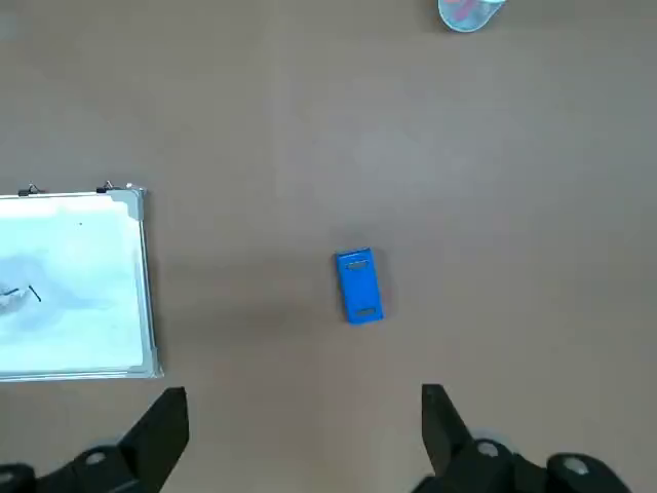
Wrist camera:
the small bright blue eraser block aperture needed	5.5 cm
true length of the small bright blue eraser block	10.8 cm
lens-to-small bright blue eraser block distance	58.5 cm
